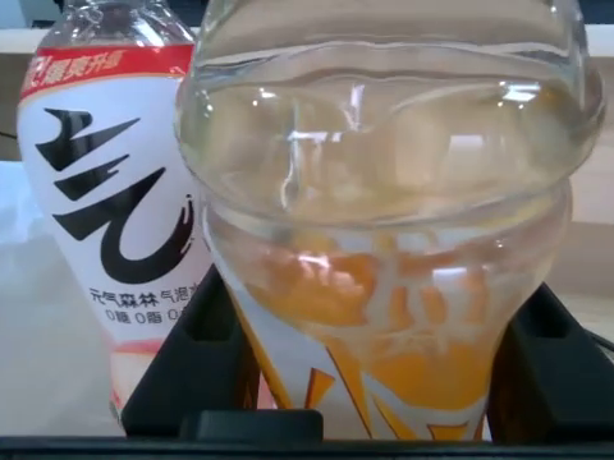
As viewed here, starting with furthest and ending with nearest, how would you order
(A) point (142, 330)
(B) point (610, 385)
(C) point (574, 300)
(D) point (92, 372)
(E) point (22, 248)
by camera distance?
(C) point (574, 300) > (D) point (92, 372) > (E) point (22, 248) > (A) point (142, 330) > (B) point (610, 385)

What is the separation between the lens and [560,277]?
31.6cm

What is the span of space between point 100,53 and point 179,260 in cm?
5.7

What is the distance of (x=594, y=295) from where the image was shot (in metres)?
0.295

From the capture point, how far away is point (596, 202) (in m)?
0.388

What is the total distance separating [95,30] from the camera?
110 mm

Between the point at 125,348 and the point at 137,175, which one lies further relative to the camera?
the point at 125,348

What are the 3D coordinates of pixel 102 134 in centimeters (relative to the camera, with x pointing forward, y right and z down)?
(10.6, -5.0, -2.3)

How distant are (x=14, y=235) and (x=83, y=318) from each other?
0.045m

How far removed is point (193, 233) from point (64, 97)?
4.6cm

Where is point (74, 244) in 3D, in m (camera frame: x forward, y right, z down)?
(0.121, -0.064, 0.004)

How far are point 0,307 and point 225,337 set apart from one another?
0.469 ft

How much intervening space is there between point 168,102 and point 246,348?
2.60 inches

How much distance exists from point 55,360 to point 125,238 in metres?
0.111

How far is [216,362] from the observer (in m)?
0.077

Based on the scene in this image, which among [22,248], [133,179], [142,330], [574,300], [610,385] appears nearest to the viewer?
[610,385]

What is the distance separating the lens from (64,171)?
0.110 m

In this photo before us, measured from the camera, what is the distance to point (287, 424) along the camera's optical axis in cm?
6.2

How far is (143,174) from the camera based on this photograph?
110 mm

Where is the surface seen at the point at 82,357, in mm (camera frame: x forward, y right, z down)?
(194, -100, 57)

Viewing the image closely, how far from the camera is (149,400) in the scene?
2.72 inches

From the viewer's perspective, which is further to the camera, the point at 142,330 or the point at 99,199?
the point at 142,330

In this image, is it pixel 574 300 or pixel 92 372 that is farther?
pixel 574 300
